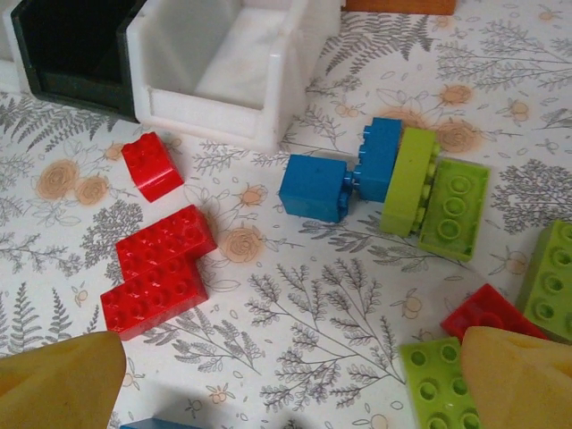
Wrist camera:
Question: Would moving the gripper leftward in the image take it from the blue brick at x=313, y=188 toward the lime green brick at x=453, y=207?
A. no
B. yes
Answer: A

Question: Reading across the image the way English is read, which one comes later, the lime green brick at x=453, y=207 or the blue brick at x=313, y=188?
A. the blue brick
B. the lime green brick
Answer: B

